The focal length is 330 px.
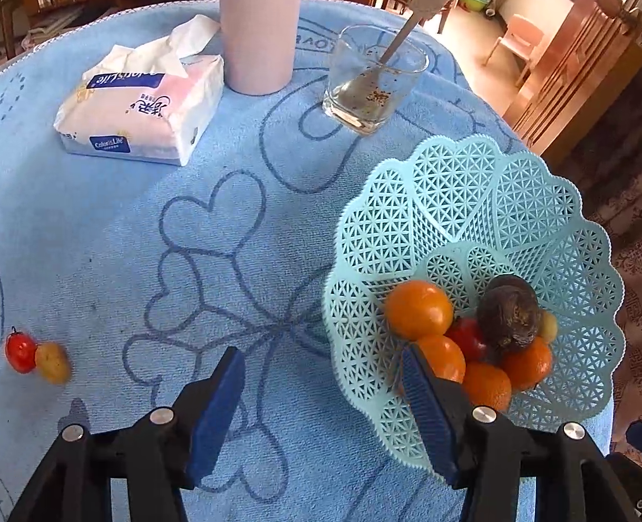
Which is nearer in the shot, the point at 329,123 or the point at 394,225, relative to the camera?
the point at 394,225

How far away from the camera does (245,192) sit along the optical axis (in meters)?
0.21

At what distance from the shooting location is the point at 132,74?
0.18 m

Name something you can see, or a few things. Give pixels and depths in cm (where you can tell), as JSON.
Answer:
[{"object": "small yellow fruit", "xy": [52, 363], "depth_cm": 13.7}, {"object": "pink canister", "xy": [262, 4], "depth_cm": 17.4}, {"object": "tissue pack", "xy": [141, 104], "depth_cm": 17.8}, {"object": "small red tomato", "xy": [20, 352]}, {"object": "basket", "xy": [474, 215], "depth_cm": 21.5}, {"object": "worktop", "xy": [125, 215], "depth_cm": 19.4}]

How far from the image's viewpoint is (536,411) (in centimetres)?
16.2

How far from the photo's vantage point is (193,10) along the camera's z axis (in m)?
0.27

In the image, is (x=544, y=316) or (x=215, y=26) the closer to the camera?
(x=544, y=316)

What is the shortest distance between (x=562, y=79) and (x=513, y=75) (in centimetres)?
185.2

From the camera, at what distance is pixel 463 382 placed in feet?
0.52

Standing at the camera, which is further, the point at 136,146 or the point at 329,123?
the point at 329,123

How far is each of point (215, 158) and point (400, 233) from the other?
140mm

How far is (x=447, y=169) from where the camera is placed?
198mm

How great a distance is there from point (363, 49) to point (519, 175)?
0.546ft

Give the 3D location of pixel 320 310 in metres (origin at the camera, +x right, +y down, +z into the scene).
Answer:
(0.000, 0.030, 0.194)

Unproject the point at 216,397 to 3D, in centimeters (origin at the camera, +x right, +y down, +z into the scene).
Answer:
(-3.1, 4.0, 8.7)

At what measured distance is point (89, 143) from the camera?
18.9 cm

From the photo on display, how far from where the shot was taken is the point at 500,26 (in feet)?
8.42

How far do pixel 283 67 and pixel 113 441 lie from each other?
0.926ft
